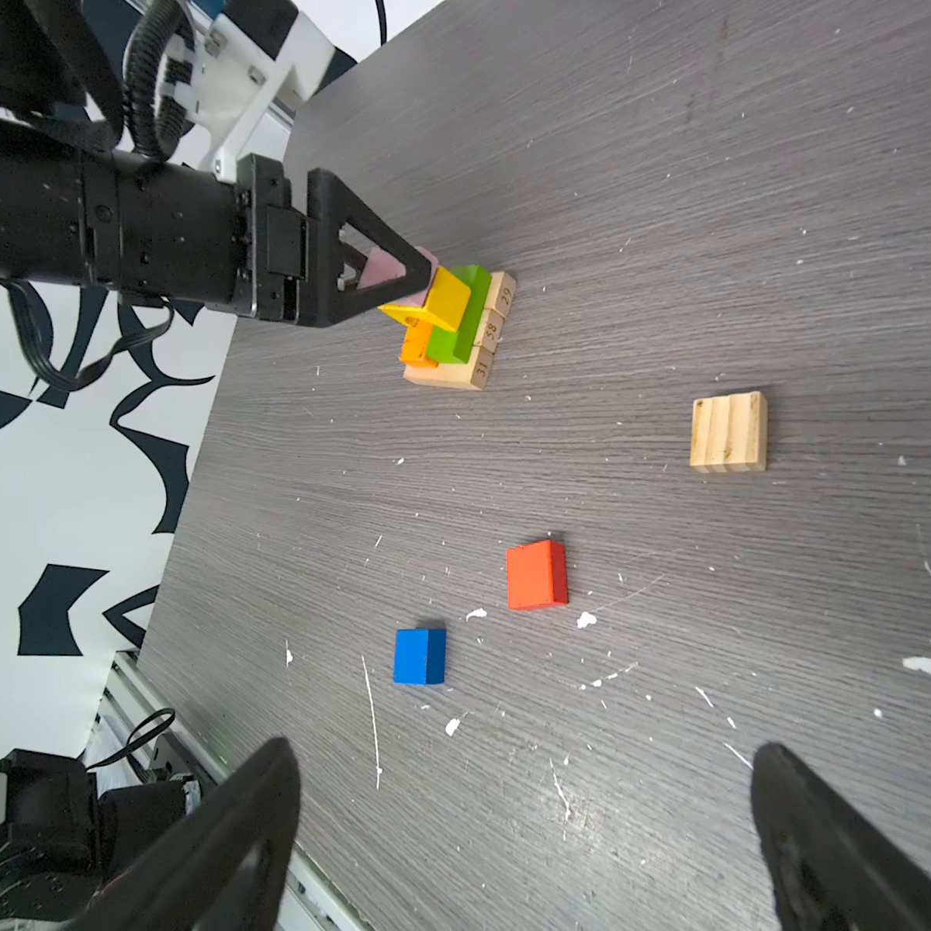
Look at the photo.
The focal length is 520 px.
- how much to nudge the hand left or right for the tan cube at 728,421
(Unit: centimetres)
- 9.0 cm right
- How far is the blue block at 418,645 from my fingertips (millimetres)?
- 243 mm
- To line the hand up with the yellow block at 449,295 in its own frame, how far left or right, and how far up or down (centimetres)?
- 4.4 cm left; 3.0 cm up
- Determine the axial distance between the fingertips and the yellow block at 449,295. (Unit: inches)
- 10.8 in
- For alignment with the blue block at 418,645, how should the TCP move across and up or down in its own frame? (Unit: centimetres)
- 6.4 cm left; 14.9 cm down
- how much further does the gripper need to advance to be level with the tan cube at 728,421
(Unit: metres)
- 0.146 m
